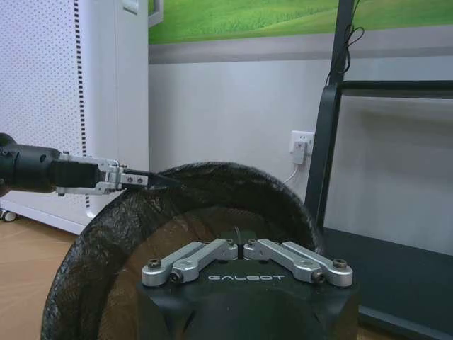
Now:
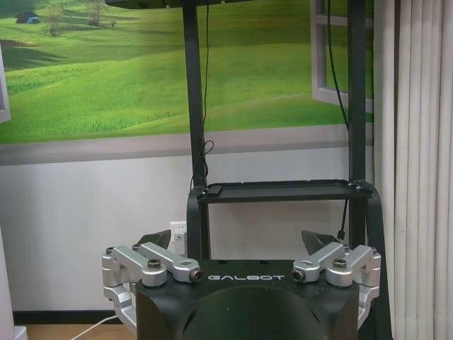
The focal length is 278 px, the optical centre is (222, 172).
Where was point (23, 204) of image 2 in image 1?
[162, 100]
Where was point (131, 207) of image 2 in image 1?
[255, 112]
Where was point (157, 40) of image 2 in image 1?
out of view
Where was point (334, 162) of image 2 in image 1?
out of view
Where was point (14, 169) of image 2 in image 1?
[160, 68]
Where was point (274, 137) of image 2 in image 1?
[442, 36]
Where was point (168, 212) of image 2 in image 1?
[291, 121]
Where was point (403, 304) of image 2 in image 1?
out of view
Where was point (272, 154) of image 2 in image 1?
[433, 60]
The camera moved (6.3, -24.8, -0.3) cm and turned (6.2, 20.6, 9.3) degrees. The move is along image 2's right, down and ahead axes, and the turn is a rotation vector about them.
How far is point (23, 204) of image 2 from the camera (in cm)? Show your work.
Same point in image 1: (162, 100)
Lens distortion: small
Without the rotation = (162, 100) rotated by (-6.2, -20.6, -9.3) degrees = (35, 143)
Parallax in y = 143 - 204 = -61 px
Pixels from centre = 143 - 172 = -29 px
Depth = (focal length · move down - pixels from centre · move ahead) / parallax = (278 · (-24.8) - (-29) · (-0.3)) / (-61) = (-6894.4 - 8.7) / (-61) = -6903.1 / (-61) = 113.2 cm
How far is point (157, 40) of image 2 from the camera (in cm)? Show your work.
Same point in image 1: out of view, so can't triangulate
Estimated depth ≈ 102.1 cm
